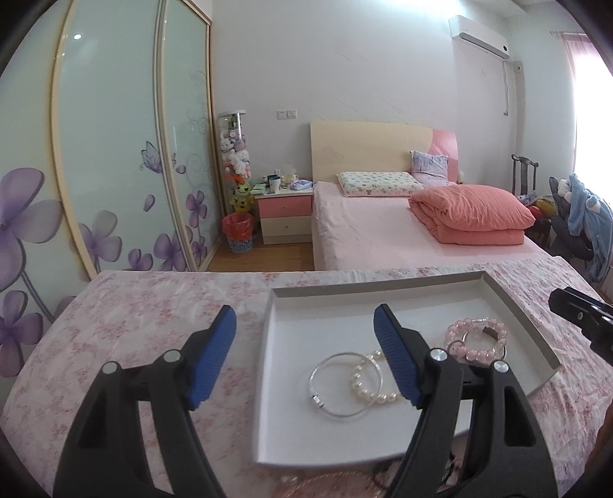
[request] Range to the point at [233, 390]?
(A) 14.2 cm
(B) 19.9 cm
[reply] (B)
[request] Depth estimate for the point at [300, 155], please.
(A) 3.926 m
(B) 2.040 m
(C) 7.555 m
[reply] (B)
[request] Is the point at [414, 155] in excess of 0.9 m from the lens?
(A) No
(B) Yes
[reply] (B)
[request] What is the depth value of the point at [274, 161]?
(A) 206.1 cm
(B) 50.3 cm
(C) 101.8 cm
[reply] (A)
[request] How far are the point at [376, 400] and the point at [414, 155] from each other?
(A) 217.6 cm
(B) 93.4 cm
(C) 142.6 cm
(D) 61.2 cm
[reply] (A)
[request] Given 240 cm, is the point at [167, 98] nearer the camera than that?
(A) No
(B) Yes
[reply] (B)
